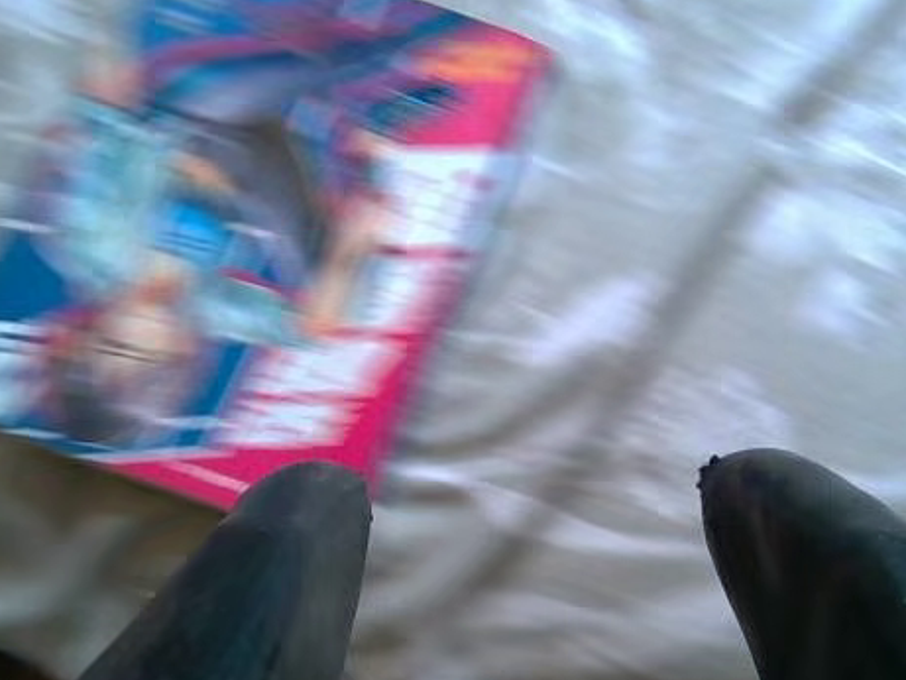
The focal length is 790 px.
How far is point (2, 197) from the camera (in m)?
0.285
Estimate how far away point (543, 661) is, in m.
0.301
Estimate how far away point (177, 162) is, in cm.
30.7
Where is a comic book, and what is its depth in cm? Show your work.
Position in the image: (246, 232)
Edge pixels: (46, 141), (447, 317)
Size in the image = sqrt((447 - 46)^2 + (317 - 141)^2) = 438 px
Real size: about 15.7 cm
Depth = focal length * real size / size in the image = 790 * 15.7 / 438 = 28.3 cm
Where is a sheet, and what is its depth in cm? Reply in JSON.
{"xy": [836, 223], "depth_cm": 35.6}
